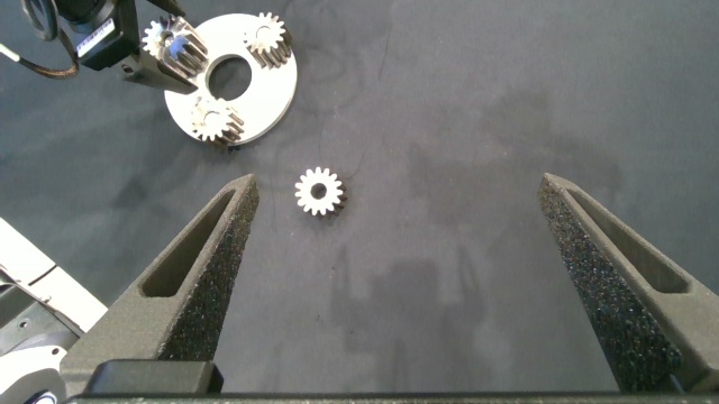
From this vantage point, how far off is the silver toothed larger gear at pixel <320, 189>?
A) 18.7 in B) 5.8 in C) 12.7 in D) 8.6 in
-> C) 12.7 in
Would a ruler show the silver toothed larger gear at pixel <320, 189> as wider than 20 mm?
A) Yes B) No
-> A) Yes
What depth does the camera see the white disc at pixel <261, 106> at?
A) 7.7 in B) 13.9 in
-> B) 13.9 in
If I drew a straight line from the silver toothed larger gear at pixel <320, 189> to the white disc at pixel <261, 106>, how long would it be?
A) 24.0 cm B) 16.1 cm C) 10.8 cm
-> C) 10.8 cm
